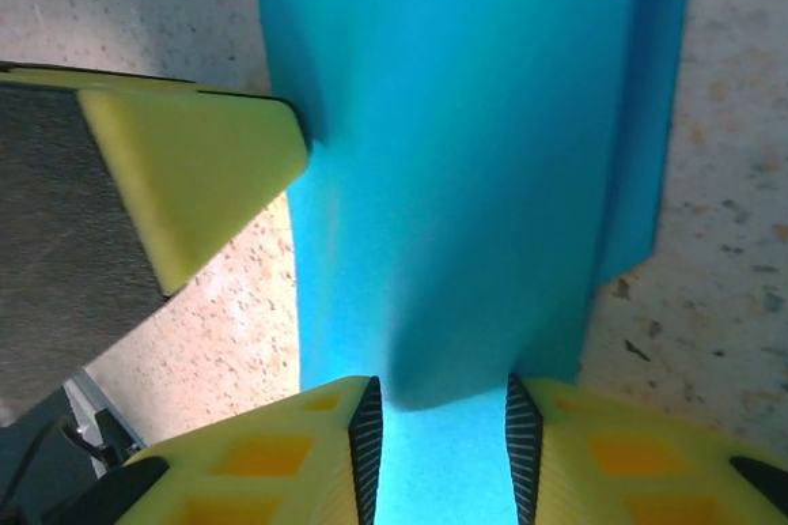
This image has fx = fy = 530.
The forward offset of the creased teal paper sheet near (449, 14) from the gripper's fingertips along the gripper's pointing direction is 0.021 m.
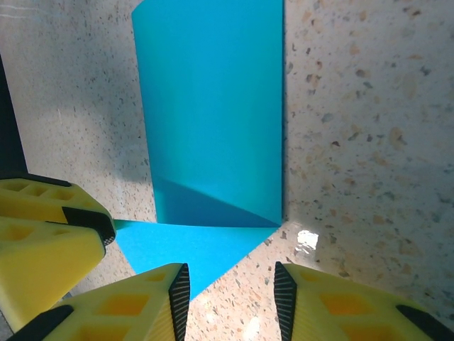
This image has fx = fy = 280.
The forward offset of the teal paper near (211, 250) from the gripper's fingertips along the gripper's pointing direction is 0.041 m.
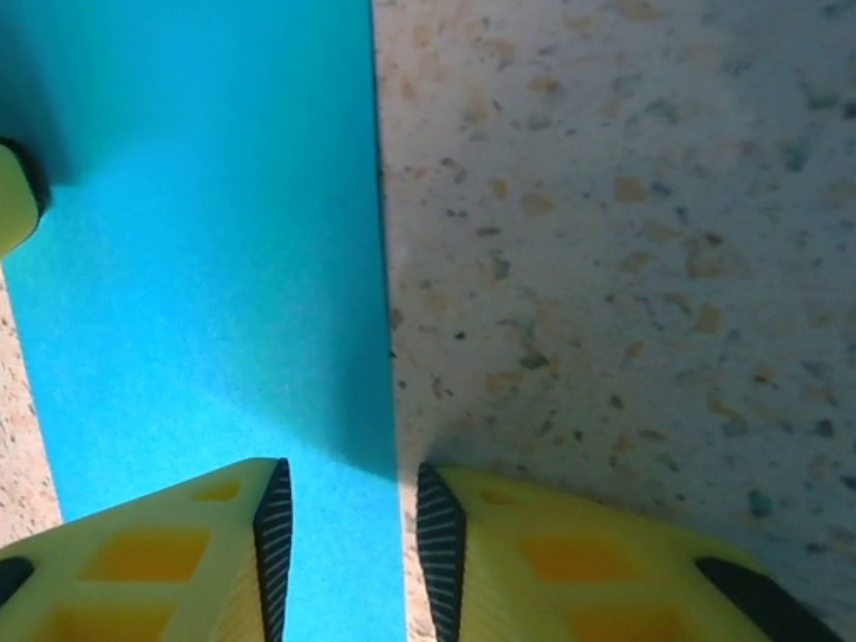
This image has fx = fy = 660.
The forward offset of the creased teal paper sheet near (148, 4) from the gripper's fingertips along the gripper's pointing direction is 0.029 m.
